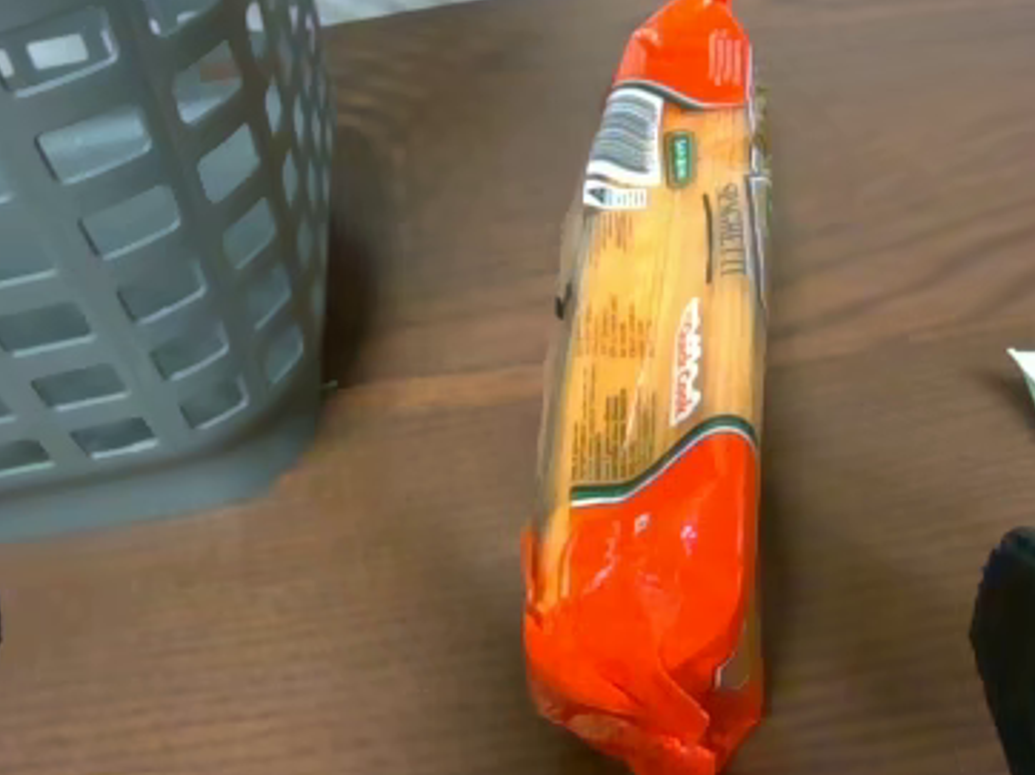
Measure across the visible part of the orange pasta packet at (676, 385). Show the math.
Physical size ≈ 6.0 cm
Opposite edges: (546, 384), (760, 386)
Size in the image = √((760 − 546)² + (386 − 384)²) = 214 px
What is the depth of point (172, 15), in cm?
20.7
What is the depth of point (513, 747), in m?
0.228
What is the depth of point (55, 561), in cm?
29.4
